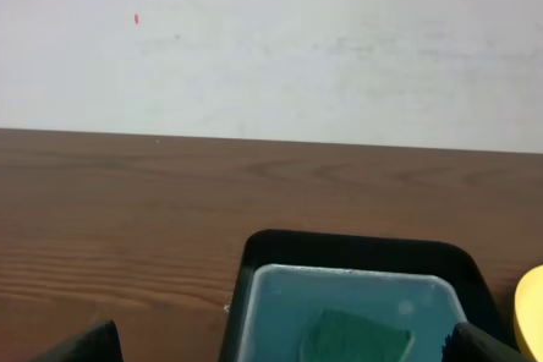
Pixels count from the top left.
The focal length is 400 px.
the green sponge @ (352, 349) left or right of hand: right
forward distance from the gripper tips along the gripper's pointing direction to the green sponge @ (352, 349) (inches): 4.6
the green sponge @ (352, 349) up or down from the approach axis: down
